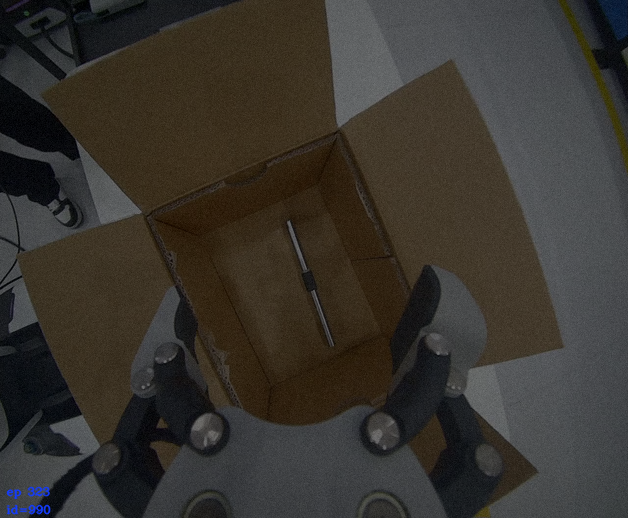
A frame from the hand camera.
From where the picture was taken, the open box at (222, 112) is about 203 mm away.
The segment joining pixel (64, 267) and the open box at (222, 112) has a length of 209 mm.
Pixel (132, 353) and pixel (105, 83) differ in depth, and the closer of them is pixel (105, 83).
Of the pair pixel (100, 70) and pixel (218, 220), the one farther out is pixel (218, 220).
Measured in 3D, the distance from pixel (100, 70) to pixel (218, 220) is 221 mm.
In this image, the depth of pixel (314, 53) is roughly 194 mm.
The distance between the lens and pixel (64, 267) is 217 mm.
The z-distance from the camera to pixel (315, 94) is 221 mm.
